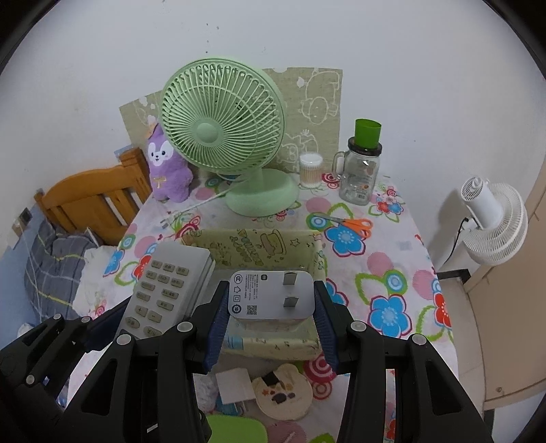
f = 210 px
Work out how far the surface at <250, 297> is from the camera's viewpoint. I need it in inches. It's roughly 4.3 in from the lens.
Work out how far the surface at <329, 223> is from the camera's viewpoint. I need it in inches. It's roughly 16.8 in from the lens.
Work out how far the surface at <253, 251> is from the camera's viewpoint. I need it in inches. It's roughly 12.4 in from the lens.
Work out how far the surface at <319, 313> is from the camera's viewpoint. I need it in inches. It's roughly 3.9 in from the lens.
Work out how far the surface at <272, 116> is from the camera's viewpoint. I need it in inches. It's roughly 10.5 in from the lens.
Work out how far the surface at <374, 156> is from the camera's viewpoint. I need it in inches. It's roughly 14.1 in from the lens.
